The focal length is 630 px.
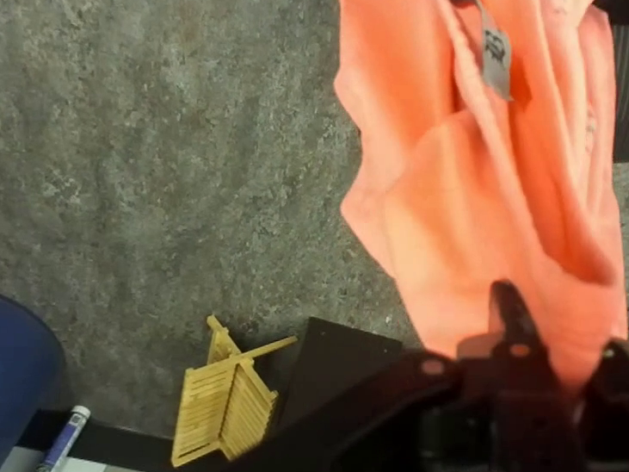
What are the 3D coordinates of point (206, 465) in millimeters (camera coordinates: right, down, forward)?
(-383, 833, 2354)

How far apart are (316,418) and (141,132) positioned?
1658 mm

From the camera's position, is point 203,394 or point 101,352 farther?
point 101,352

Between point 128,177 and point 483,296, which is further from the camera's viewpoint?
point 128,177

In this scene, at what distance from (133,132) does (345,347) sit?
83.2 cm

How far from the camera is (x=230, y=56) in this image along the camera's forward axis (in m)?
1.501

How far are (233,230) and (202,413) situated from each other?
613 millimetres

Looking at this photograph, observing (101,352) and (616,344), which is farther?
(101,352)

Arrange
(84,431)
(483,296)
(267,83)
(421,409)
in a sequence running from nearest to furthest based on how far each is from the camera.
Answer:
(421,409) < (483,296) < (267,83) < (84,431)

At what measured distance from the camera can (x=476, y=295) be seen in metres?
0.163

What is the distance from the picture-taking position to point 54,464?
7.638 ft

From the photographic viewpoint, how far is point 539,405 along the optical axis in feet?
0.318

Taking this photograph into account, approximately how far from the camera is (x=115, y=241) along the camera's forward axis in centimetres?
192.7

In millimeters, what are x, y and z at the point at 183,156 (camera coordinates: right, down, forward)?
(-331, -205, 1696)

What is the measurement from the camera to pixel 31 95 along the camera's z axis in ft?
5.530

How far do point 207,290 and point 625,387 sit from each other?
190.8 cm

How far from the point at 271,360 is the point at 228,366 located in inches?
6.75

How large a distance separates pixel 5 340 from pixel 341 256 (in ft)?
3.592

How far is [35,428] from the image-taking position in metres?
2.453

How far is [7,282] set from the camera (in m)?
2.128

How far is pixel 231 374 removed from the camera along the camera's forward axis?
193.1 centimetres

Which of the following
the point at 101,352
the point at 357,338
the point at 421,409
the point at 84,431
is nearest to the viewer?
the point at 421,409

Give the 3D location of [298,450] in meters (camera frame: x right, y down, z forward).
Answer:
(-0.002, 0.033, 0.097)
